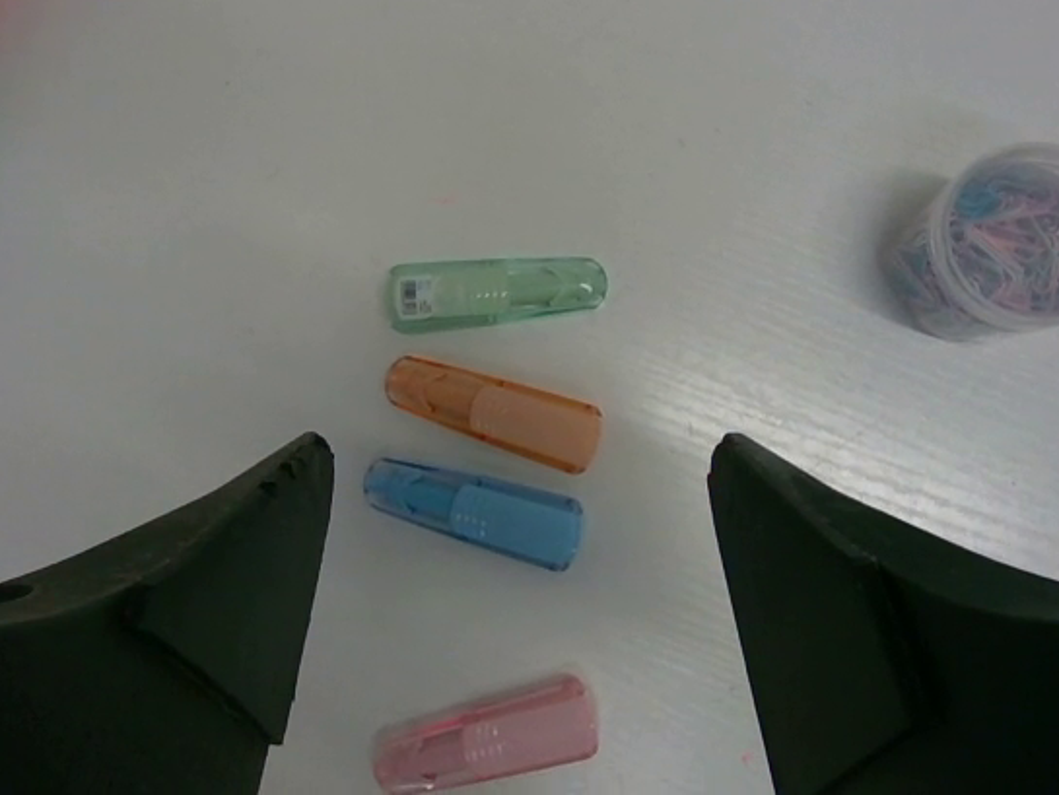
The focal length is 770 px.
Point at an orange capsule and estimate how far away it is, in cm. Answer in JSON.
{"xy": [552, 430], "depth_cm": 28.2}
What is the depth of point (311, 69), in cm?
32.0
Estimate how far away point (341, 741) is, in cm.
28.9
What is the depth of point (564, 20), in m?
0.311
